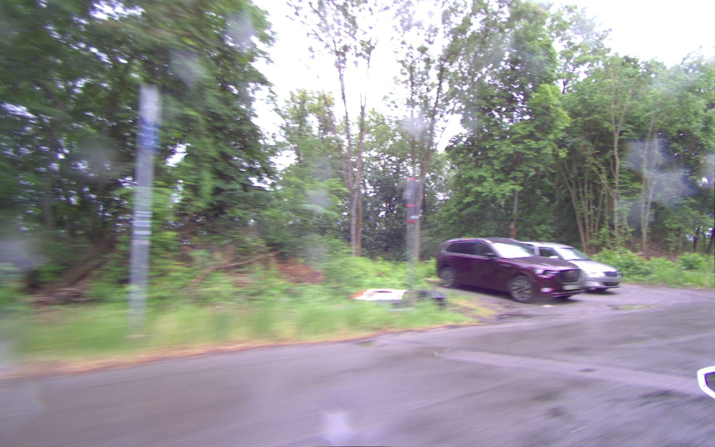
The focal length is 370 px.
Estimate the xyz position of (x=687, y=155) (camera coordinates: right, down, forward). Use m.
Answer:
(23.23, -4.84, 26.00)

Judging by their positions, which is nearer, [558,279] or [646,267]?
[558,279]

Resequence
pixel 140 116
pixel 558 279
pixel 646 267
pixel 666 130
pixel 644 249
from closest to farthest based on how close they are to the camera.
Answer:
pixel 140 116, pixel 558 279, pixel 646 267, pixel 644 249, pixel 666 130

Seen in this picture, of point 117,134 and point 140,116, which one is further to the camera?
point 117,134

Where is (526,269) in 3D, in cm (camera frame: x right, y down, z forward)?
(450, 114, 995)

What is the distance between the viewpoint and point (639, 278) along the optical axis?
1545 cm

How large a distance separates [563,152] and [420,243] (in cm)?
1233

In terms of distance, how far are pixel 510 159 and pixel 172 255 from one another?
2096 centimetres

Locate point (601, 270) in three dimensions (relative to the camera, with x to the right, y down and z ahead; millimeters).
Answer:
(7628, 1349, 11585)

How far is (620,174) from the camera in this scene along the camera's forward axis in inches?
965

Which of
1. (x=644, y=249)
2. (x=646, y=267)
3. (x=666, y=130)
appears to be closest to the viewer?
(x=646, y=267)

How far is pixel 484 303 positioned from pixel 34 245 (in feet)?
41.4

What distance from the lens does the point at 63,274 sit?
37.2 ft

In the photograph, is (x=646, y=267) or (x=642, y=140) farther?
(x=642, y=140)

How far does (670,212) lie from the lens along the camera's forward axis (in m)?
23.6

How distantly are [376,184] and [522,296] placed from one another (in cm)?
2915

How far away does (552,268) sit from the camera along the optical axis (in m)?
9.79

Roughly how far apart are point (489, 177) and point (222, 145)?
53.3ft

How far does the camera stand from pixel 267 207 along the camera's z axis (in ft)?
50.9

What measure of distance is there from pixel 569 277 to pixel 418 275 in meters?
5.63

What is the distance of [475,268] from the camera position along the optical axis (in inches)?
456

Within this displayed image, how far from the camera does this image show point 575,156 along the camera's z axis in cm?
3084

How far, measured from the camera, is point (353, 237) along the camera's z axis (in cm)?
2597
